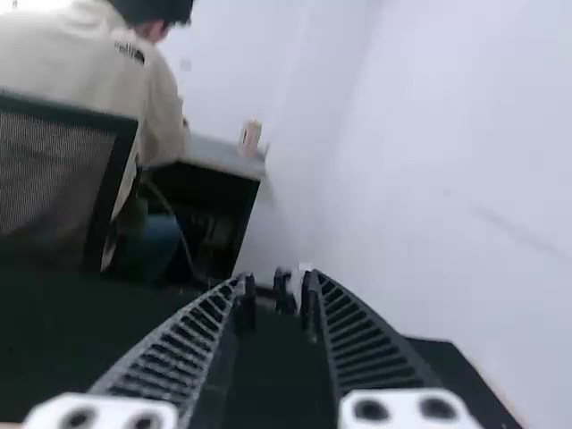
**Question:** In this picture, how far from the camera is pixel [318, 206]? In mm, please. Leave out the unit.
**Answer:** 1395

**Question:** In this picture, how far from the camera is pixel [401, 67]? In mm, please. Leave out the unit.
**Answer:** 1091

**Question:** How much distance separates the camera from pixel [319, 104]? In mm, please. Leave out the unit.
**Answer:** 1502

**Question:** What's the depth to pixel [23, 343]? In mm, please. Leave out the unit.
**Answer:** 419

